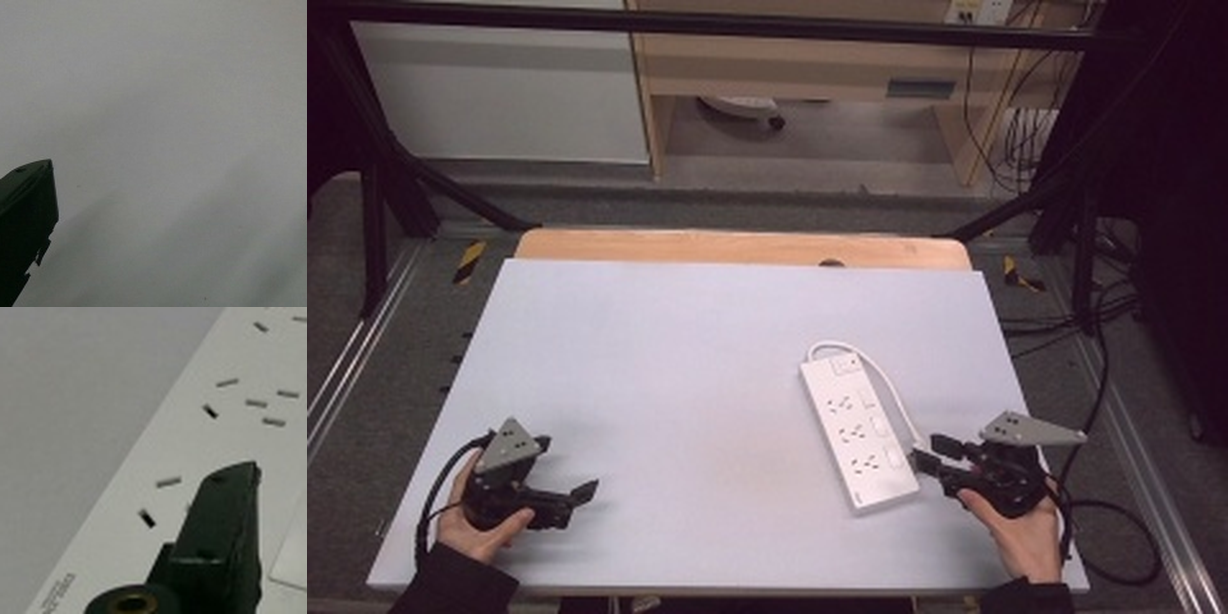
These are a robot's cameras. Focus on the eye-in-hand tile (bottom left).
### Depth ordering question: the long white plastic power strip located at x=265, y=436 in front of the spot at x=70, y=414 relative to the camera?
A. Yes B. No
A.

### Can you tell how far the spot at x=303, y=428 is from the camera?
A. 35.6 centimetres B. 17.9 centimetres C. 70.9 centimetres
B.

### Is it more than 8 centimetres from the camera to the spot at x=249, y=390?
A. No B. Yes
B.

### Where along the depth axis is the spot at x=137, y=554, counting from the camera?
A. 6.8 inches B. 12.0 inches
A.

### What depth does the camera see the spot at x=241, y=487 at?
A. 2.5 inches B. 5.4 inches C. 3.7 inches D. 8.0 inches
C.

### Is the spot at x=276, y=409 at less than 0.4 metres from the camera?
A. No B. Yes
B.

